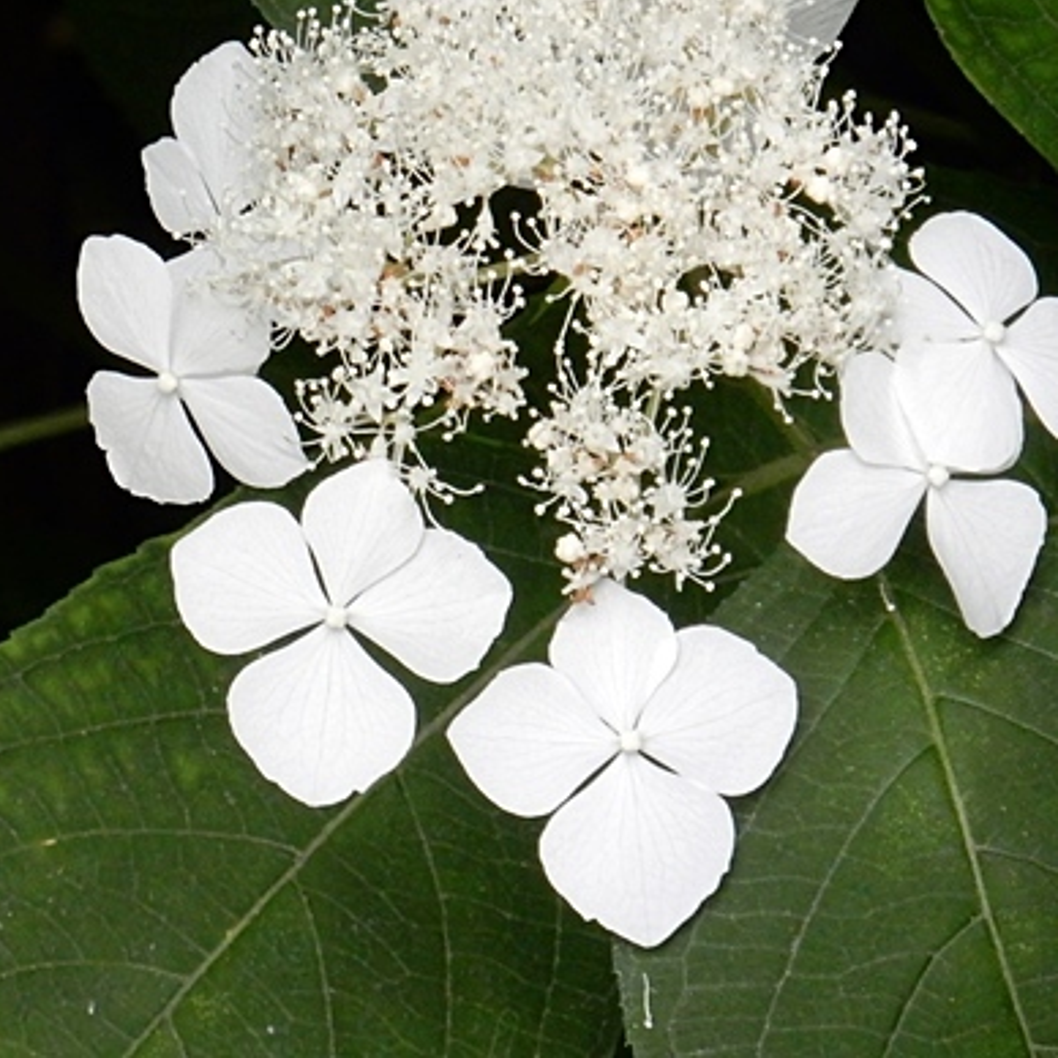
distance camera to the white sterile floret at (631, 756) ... 30 cm.
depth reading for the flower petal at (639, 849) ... 30 cm.
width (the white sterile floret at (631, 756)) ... 3 cm.
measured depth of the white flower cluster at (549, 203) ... 30 cm.
